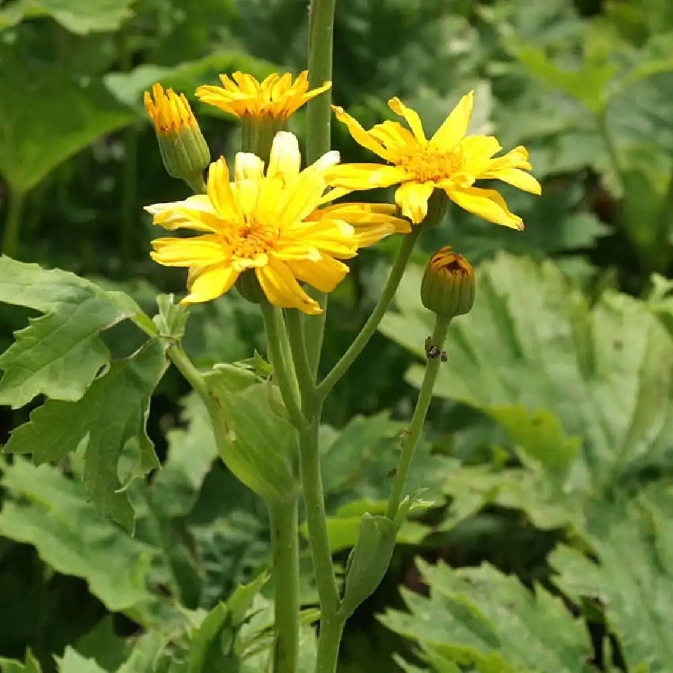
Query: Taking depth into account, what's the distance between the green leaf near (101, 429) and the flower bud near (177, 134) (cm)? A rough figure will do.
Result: Around 9 cm.
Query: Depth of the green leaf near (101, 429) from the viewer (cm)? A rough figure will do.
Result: Around 44 cm.
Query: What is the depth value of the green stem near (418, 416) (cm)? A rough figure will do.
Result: Around 43 cm.
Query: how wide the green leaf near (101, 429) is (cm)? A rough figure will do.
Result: Around 5 cm.
